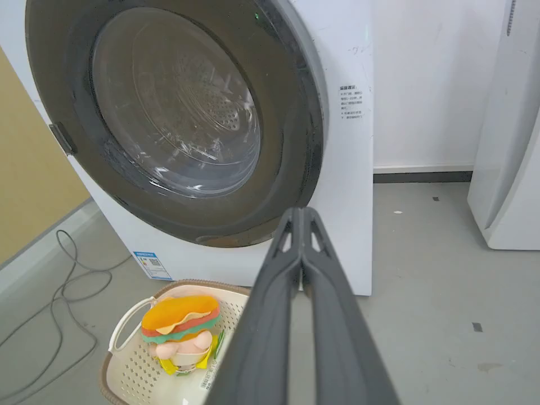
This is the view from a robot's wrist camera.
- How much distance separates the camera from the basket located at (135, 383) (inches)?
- Roughly 19.9 inches.
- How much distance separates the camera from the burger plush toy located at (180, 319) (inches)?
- Roughly 20.2 inches.
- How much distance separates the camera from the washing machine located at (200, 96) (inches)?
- Roughly 18.3 inches.
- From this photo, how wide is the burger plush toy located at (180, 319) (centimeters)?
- Approximately 12.3 centimeters.
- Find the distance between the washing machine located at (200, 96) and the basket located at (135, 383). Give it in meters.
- Just about 0.539 meters.
